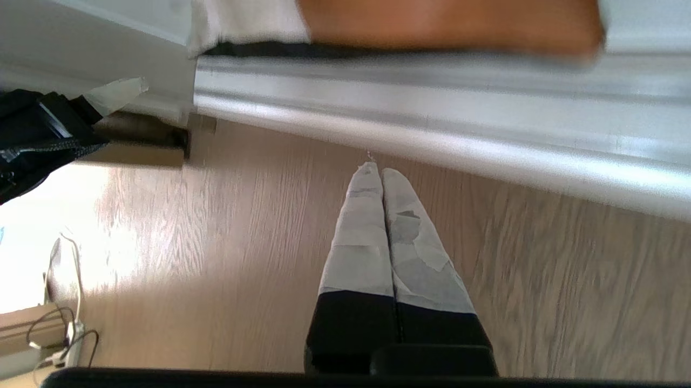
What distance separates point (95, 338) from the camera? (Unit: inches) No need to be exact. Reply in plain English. The depth is 46 inches.
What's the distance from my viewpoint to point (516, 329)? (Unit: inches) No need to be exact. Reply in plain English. The camera is 14 inches from point (516, 329).
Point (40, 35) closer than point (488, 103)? no
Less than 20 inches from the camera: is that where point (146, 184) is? no
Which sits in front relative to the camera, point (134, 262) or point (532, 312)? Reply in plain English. Point (532, 312), it seems.
